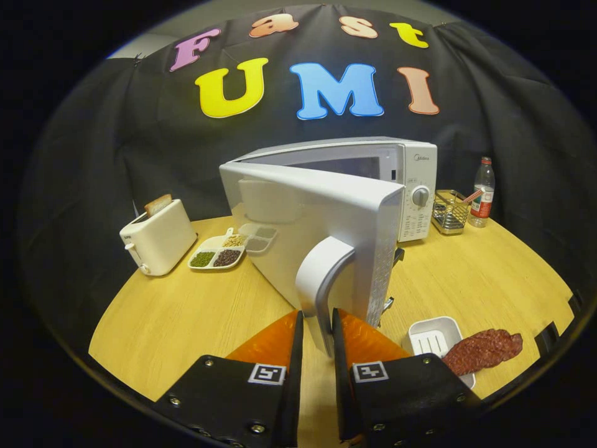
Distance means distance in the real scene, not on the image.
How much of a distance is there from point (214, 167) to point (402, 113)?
0.795 meters

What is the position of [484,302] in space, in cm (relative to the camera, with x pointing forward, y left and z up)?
(20.1, -29.8, -14.4)

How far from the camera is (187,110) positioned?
62.2 cm

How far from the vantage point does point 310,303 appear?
4.49 inches

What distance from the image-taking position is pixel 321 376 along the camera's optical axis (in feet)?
0.597

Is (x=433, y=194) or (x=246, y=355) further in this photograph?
(x=433, y=194)

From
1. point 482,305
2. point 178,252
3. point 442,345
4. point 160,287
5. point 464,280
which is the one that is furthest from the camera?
point 178,252

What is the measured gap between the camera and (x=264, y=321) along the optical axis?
288mm

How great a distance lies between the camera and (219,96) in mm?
615

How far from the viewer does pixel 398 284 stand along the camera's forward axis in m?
0.303

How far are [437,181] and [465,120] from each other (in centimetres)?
38.4

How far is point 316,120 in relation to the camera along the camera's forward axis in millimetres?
676

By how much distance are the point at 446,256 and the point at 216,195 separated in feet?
2.686

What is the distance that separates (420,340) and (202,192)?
881mm

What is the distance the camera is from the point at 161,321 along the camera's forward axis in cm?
30.0

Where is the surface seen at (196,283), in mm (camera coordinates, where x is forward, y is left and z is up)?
(411, 238, -152)

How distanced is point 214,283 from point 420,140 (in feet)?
3.032

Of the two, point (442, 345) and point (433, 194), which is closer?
point (442, 345)

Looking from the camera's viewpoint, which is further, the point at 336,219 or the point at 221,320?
the point at 221,320

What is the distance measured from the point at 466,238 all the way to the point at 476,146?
0.619 m

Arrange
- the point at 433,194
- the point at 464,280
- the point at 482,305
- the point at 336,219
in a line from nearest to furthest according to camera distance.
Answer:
the point at 336,219, the point at 482,305, the point at 464,280, the point at 433,194

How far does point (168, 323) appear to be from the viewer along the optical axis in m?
0.295

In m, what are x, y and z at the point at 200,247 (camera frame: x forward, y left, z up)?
(0.550, 0.291, -0.077)
